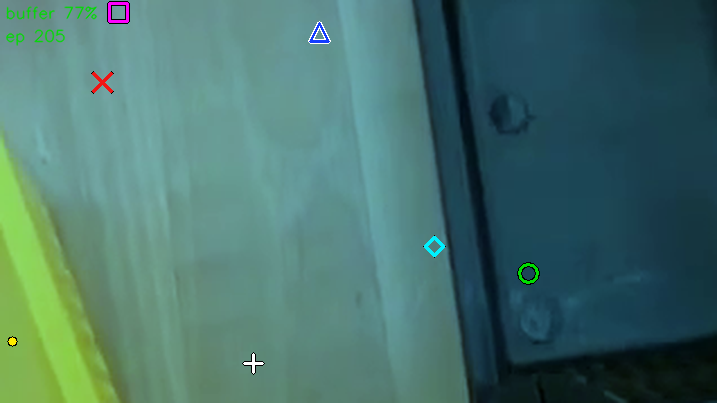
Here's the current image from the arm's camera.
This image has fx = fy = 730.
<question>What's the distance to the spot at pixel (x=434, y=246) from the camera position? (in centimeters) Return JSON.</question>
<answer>{"answer_cm": 17.4}</answer>
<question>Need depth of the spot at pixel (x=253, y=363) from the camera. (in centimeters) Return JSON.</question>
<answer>{"answer_cm": 16.7}</answer>
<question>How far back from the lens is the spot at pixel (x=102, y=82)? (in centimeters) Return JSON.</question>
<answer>{"answer_cm": 18.7}</answer>
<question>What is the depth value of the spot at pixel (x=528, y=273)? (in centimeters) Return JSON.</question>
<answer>{"answer_cm": 17.0}</answer>
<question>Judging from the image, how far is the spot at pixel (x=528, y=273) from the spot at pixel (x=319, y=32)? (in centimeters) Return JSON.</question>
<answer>{"answer_cm": 7.9}</answer>
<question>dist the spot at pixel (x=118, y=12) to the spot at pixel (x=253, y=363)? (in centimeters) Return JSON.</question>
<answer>{"answer_cm": 9.2}</answer>
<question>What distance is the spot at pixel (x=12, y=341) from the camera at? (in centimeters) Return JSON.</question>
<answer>{"answer_cm": 17.0}</answer>
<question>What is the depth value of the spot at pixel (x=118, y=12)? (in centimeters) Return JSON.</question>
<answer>{"answer_cm": 19.2}</answer>
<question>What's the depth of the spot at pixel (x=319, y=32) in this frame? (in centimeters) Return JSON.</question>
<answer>{"answer_cm": 19.0}</answer>
